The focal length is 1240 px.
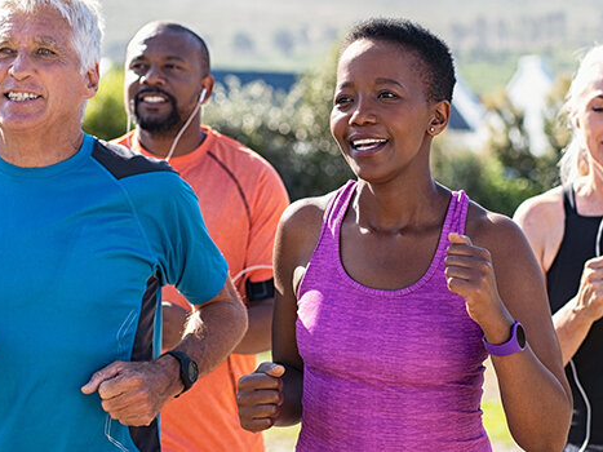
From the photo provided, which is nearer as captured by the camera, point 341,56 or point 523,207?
point 341,56

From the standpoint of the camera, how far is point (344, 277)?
2.90m

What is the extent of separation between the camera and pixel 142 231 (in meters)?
2.99

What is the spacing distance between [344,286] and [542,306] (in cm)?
46

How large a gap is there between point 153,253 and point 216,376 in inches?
49.5

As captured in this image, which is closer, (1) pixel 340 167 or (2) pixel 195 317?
(2) pixel 195 317

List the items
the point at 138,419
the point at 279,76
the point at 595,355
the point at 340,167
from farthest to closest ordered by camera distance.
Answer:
the point at 279,76 → the point at 340,167 → the point at 595,355 → the point at 138,419

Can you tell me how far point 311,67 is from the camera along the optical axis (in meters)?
23.8

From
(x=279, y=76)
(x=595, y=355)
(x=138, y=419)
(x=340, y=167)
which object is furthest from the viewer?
(x=279, y=76)

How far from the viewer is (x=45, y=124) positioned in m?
2.97

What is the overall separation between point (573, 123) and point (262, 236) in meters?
1.17

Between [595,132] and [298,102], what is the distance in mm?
18615

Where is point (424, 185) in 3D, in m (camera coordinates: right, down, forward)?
(0.29, -0.10, 2.96)

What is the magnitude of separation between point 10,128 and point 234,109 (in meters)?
17.8

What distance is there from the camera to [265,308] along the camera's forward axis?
415cm

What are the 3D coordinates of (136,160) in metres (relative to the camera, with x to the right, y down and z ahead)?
(-0.41, -0.16, 3.07)

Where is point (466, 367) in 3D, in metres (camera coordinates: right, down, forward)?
(0.37, 0.32, 2.80)

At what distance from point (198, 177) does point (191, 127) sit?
8.5 inches

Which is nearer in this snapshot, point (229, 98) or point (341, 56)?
point (341, 56)

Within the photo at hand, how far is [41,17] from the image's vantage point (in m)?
2.96

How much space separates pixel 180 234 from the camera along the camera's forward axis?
10.1ft

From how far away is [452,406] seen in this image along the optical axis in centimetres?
282

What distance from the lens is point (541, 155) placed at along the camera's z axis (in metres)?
28.7
